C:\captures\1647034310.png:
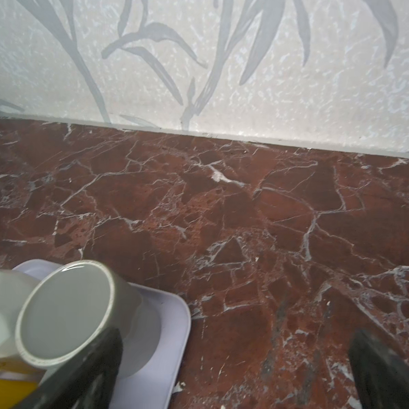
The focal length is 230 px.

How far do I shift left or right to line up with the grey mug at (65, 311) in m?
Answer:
0.131 left
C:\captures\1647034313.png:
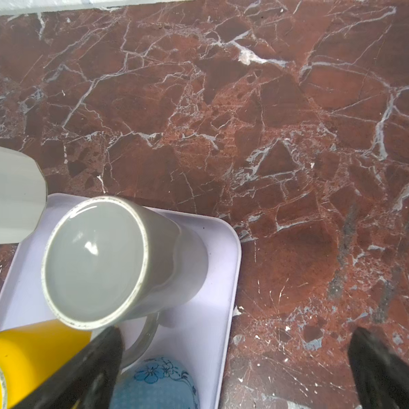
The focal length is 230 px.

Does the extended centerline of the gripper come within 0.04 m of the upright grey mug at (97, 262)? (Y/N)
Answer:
N.
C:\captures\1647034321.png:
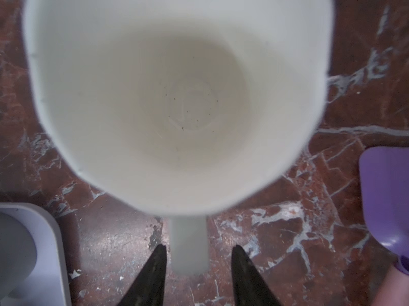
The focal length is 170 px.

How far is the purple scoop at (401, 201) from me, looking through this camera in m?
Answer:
0.145
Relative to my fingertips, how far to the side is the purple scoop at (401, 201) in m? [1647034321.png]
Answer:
0.175 right
